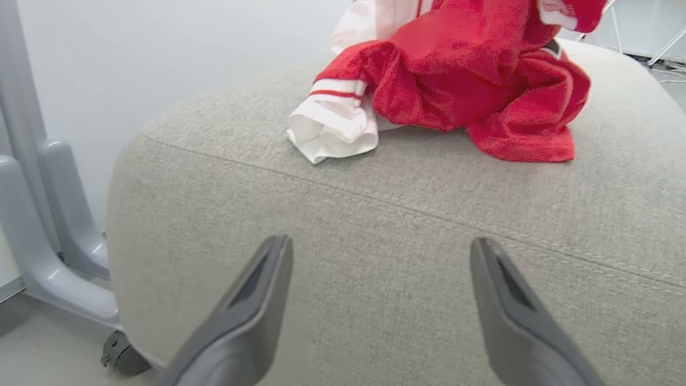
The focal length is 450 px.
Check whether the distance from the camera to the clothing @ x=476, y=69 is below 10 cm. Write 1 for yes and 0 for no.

0

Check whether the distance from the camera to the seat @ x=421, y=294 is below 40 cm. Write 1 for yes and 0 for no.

1

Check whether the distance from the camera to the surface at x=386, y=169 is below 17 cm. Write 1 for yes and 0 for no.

0

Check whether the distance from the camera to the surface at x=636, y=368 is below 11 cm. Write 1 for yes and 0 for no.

0

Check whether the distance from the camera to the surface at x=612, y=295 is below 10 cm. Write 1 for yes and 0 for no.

0

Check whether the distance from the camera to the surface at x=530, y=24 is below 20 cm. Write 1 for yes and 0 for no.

0

